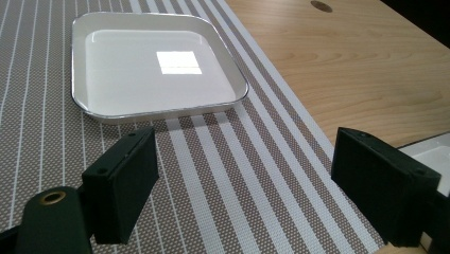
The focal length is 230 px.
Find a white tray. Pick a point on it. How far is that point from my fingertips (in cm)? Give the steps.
Where the fingertips would meet: at (245, 140), depth: about 11.2 cm
White tray: at (155, 70), depth: about 23.1 cm
Forward = object depth - fingertip depth = 23.1 - 11.2 = 11.9 cm
Right of the fingertips: about -8.0 cm
Down from the fingertips: about -6.3 cm
Straight-line distance = sqrt(forward^2 + right^2 + down^2) = sqrt(11.9^2 + (-8.0)^2 + (-6.3)^2) = 15.7 cm
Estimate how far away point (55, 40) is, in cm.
22.4
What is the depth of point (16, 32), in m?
0.219
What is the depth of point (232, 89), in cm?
23.7
